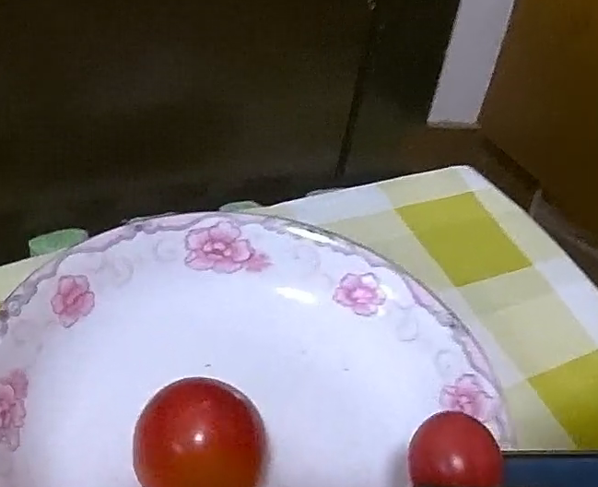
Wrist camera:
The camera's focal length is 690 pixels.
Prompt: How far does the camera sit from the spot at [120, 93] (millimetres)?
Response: Somewhere near 285 millimetres.

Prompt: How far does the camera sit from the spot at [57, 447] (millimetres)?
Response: Somewhere near 211 millimetres.

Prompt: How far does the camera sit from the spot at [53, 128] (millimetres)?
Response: Somewhere near 280 millimetres.

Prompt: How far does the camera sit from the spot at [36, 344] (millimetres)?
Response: Somewhere near 229 millimetres.

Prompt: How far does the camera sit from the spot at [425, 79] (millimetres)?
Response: Somewhere near 354 millimetres.

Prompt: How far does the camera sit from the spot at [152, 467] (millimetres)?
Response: Somewhere near 191 millimetres.

